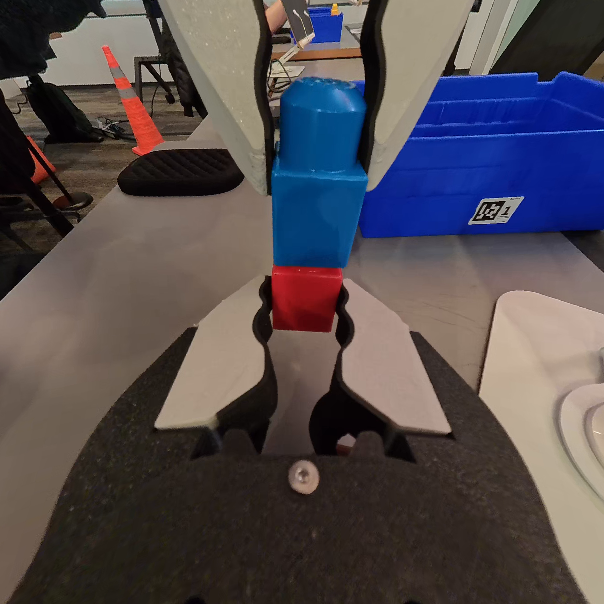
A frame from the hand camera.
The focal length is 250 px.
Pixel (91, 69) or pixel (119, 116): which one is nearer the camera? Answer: pixel (119, 116)
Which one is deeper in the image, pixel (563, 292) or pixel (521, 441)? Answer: pixel (563, 292)
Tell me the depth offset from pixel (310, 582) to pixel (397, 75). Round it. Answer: ~0.03 m
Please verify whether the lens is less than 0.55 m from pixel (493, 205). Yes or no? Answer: yes
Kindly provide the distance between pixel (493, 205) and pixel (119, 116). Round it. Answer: ~4.38 m
